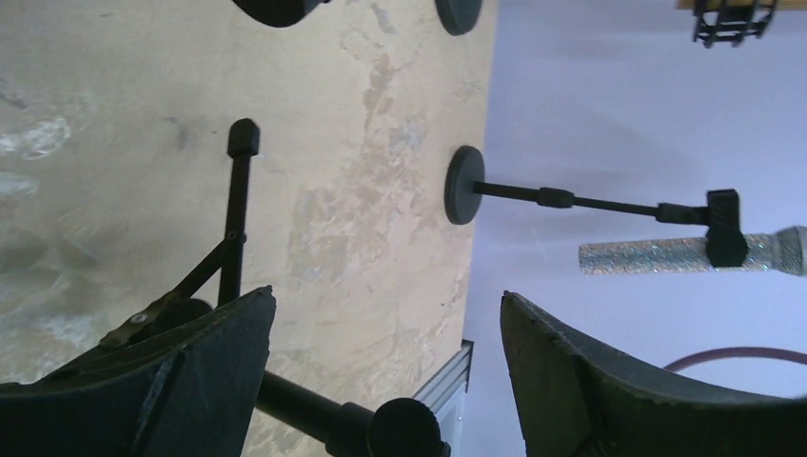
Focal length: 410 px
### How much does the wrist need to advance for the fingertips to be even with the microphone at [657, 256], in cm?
20.5 centimetres along the approach axis.

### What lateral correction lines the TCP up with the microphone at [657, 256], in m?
Around 0.290 metres right.

